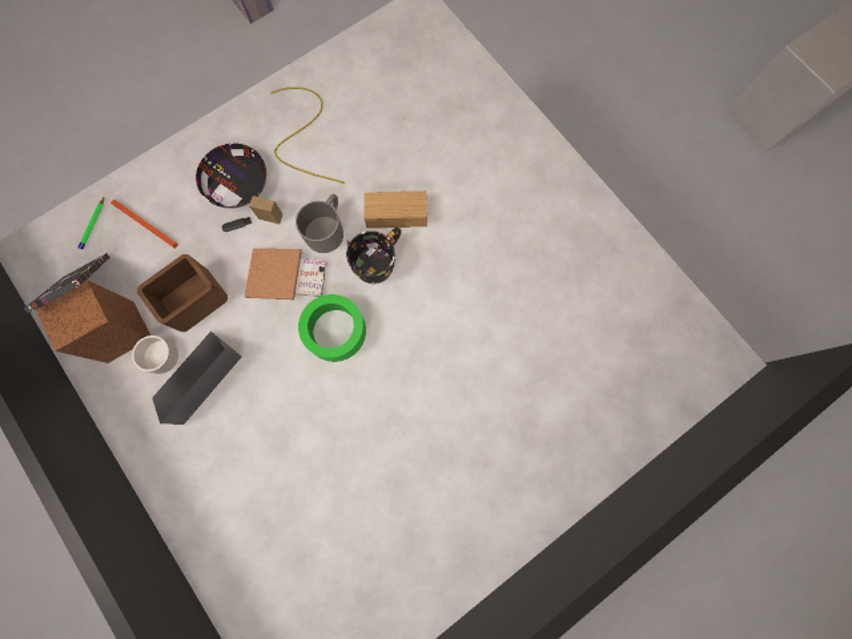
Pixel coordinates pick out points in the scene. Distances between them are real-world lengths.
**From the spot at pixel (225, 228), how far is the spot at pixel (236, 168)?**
120 mm

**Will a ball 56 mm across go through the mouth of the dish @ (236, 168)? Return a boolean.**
true

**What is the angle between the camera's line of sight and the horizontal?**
77 deg

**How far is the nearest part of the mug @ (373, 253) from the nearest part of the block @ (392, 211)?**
17 mm

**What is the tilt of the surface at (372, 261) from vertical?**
90 deg

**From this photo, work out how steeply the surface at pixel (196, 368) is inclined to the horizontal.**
47 deg

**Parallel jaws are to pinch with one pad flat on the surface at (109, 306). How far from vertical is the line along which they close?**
90 deg

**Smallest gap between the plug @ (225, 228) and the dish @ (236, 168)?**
19 mm

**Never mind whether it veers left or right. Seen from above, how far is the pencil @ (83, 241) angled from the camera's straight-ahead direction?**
15 deg

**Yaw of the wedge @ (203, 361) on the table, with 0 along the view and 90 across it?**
37 deg

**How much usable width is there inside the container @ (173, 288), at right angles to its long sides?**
65 mm

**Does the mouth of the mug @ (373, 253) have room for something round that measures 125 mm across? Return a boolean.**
false

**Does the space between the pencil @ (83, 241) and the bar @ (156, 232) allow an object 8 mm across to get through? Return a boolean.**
true

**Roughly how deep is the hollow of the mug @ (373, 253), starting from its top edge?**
59 mm

